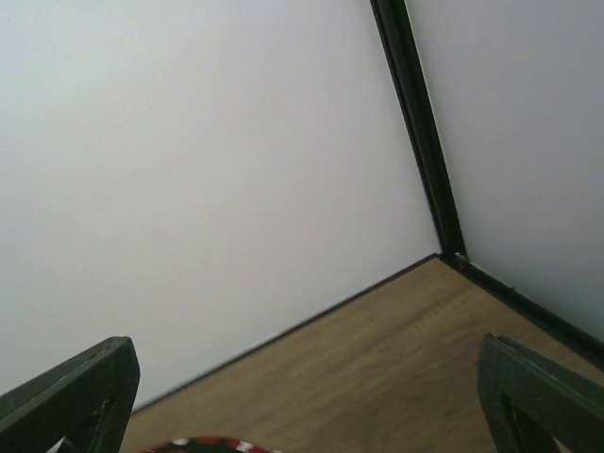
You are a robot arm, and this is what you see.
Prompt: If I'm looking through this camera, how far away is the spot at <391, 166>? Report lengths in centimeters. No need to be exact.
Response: The spot at <391, 166> sits about 52 centimeters away.

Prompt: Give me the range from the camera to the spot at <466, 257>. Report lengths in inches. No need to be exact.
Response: That's 22 inches.

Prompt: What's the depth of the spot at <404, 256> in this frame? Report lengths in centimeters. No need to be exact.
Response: Looks like 59 centimeters.

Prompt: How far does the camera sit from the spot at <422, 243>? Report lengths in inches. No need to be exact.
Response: Maybe 23 inches.

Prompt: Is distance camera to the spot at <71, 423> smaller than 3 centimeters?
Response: no

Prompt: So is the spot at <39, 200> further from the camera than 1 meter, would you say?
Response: no

